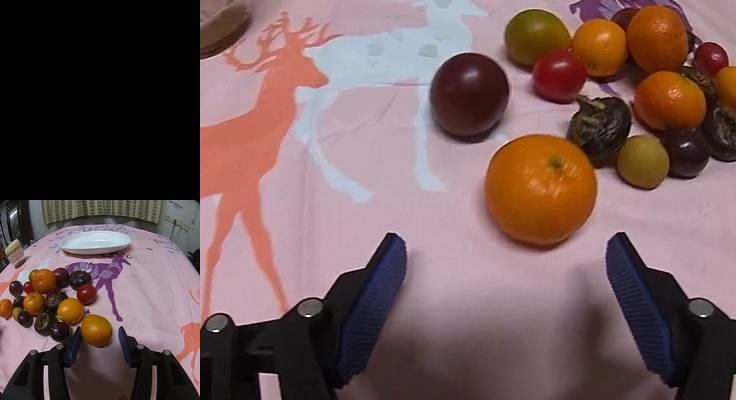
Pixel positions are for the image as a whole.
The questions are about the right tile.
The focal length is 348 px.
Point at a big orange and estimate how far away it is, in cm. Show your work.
Pixel: (540, 189)
Edge pixels: (484, 190), (597, 190)
Size in pixels = 597 - 484 = 113 px
True size ≈ 4.4 cm
Distance from the camera = focal length × true size / size in pixels = 348 × 4.4 / 113 = 13.6 cm
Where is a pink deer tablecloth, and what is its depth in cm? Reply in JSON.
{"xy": [228, 119], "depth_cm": 15.9}
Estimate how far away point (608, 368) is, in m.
0.112
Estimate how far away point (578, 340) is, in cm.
11.9
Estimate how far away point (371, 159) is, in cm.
15.8
